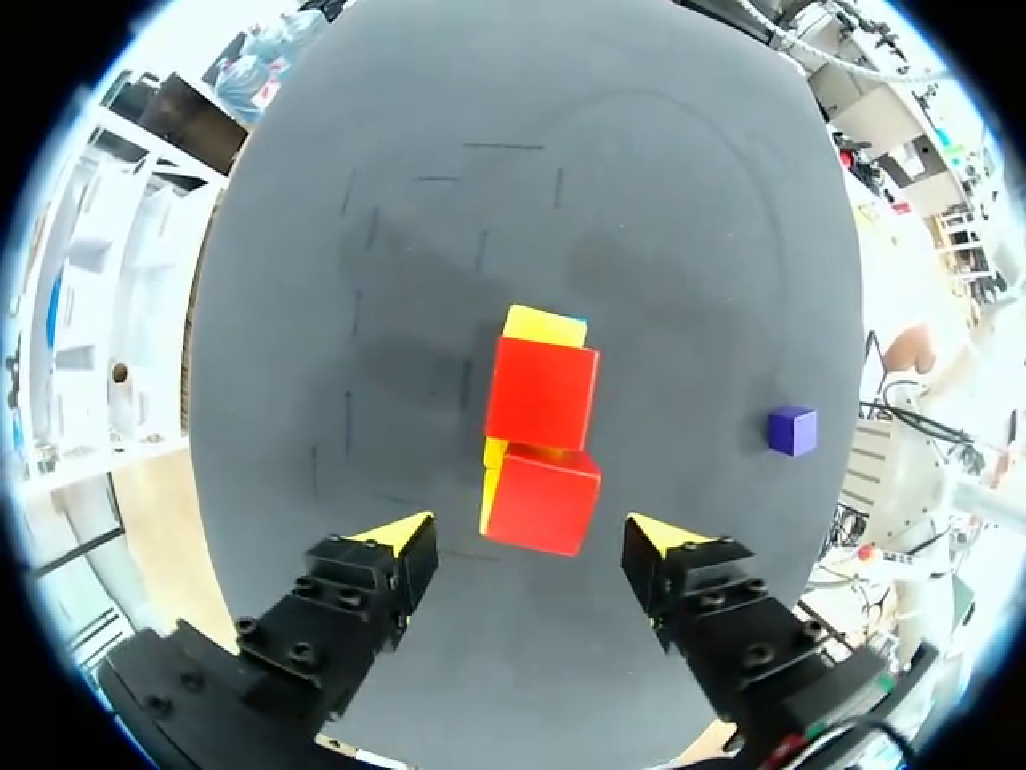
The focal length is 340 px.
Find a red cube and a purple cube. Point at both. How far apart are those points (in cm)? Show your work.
Red cube: pixel (542, 384), depth ≈ 9.7 cm
Purple cube: pixel (792, 424), depth ≈ 19.0 cm
Gap across the image ≈ 19.1 cm
Depth gap = 19.0 - 9.7 = 9.3 cm
Distance = √(gap across the image² + depth gap²) = √(19.1² + 9.3²) = 21.2 cm
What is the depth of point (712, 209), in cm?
20.9
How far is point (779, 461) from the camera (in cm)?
22.1
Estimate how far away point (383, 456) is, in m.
0.22
